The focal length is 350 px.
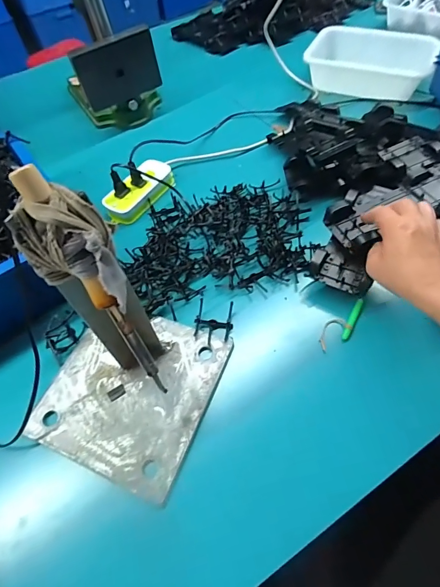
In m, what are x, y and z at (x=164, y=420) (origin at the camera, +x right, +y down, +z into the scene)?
(-0.064, 0.146, 0.406)

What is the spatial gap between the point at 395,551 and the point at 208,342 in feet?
1.132

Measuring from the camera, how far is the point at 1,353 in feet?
1.734

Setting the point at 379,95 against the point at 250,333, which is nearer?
the point at 250,333

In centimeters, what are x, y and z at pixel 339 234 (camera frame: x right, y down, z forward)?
(16.3, -8.1, 48.0)

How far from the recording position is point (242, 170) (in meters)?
0.643

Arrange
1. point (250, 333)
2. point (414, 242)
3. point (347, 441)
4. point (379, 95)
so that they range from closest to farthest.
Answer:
point (414, 242) → point (347, 441) → point (250, 333) → point (379, 95)

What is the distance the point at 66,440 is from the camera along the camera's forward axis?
16.04 inches

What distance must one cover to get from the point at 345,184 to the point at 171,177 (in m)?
0.302

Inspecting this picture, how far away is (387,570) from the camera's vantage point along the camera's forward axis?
0.430 meters

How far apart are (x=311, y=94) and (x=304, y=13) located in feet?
1.260

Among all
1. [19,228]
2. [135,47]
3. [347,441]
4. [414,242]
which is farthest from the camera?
[135,47]

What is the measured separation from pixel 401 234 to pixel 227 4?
91.1 cm

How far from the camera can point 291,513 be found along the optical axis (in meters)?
0.375

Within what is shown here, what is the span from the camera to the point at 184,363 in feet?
1.454

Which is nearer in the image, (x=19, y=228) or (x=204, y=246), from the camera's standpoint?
(x=19, y=228)

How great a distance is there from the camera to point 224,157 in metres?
0.669

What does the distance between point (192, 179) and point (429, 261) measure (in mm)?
430

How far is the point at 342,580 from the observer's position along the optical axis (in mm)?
438

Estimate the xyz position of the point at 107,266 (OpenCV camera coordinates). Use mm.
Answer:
(-87, -21, 272)

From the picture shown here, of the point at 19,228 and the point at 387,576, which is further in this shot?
the point at 387,576

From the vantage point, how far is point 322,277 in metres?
0.462

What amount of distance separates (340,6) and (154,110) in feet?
2.069
